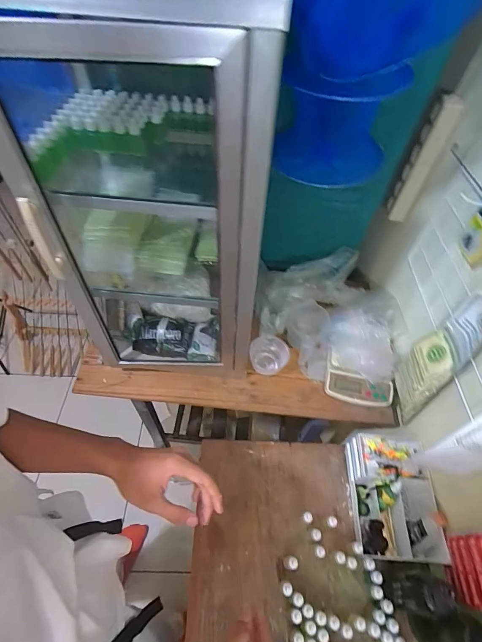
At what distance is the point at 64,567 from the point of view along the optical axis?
42.6 centimetres

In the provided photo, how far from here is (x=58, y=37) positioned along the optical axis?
0.972 ft

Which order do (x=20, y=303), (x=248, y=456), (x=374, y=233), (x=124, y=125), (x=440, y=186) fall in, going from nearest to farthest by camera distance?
(x=124, y=125)
(x=440, y=186)
(x=248, y=456)
(x=374, y=233)
(x=20, y=303)

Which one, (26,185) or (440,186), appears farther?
(440,186)

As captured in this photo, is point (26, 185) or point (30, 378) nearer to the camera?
point (26, 185)

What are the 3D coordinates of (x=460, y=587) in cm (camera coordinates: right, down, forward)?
(37.3, 45.4, 56.1)

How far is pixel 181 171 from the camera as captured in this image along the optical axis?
714 mm

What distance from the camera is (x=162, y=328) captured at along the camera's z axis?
2.565 feet

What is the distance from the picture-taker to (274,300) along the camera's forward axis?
2.988ft

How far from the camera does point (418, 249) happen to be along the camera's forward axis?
0.77m

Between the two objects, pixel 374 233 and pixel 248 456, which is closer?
pixel 248 456

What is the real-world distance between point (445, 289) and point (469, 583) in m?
0.52

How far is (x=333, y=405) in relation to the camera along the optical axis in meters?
0.79

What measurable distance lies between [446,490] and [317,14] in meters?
0.76

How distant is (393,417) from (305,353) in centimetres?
25.7

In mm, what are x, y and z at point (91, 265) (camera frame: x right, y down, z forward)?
(-297, -110, 657)

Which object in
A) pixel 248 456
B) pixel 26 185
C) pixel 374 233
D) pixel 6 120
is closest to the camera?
pixel 6 120

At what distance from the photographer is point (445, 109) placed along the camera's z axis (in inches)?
24.64

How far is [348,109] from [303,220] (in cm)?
36.4

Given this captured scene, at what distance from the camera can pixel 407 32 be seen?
0.40m

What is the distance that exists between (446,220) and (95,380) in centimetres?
86.5

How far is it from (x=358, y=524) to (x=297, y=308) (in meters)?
0.51

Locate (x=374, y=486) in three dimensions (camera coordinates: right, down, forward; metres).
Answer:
(0.300, 0.373, 0.743)
